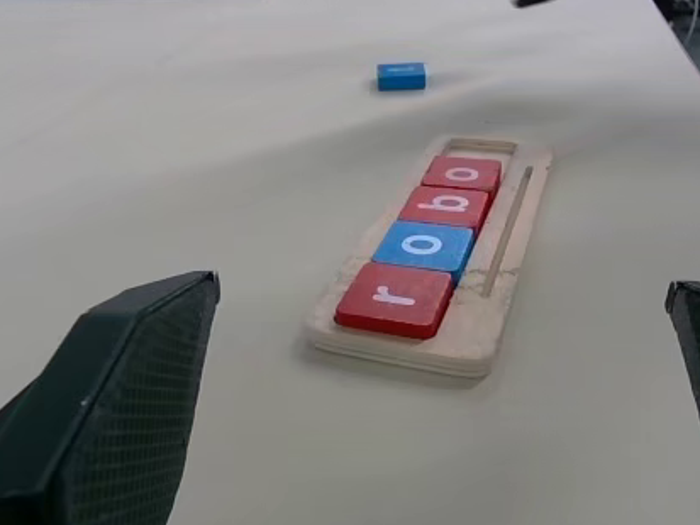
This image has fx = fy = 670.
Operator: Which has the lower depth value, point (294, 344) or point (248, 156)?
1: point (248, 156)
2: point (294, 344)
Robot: 2
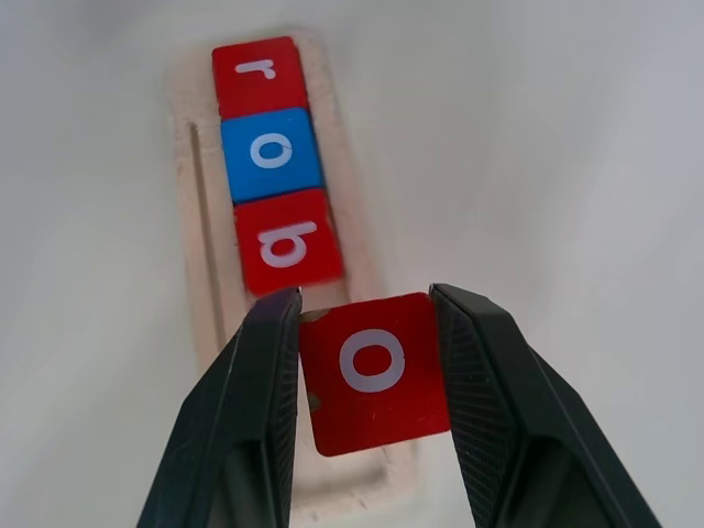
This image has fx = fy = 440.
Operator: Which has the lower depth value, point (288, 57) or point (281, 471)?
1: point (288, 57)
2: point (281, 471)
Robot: 2
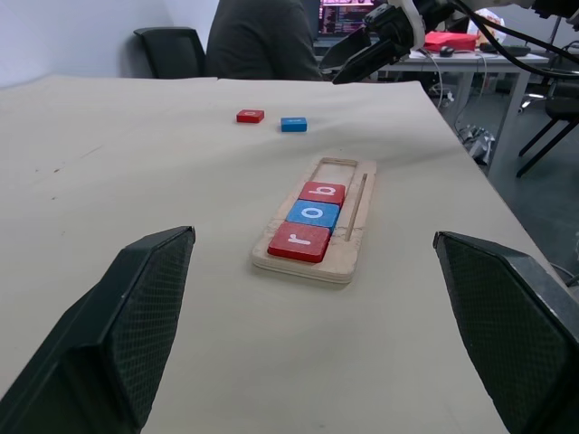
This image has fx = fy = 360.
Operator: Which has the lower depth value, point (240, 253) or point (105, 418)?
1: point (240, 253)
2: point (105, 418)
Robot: 2
